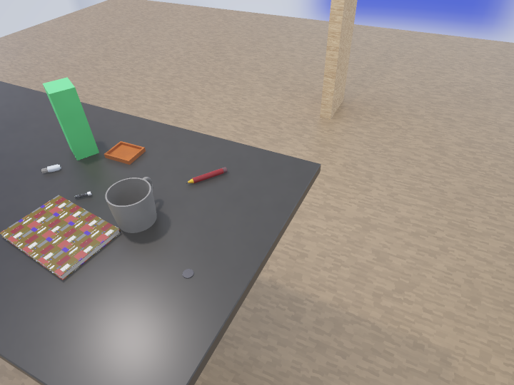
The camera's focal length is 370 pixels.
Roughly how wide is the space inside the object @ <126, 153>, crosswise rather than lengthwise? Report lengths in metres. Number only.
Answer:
0.06
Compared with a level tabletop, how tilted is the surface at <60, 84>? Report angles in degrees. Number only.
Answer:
0
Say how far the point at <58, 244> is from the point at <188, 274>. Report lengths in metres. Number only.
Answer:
0.29
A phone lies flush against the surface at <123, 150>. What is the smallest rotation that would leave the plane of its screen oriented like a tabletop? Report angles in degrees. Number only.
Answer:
0
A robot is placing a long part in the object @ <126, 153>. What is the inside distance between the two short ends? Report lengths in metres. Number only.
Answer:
0.08
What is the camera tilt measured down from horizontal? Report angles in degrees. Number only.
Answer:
41
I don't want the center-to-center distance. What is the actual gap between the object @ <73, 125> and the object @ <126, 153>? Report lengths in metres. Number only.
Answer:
0.03
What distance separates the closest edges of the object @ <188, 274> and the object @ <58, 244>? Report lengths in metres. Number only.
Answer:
0.19
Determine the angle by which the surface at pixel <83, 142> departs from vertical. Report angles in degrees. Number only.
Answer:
0
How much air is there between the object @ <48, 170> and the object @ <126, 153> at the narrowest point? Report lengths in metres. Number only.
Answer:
0.12
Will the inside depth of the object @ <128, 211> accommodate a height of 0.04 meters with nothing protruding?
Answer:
yes
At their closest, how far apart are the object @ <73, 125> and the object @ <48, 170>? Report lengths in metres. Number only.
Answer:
0.04
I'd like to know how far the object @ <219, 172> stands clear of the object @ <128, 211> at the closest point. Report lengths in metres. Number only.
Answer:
0.09
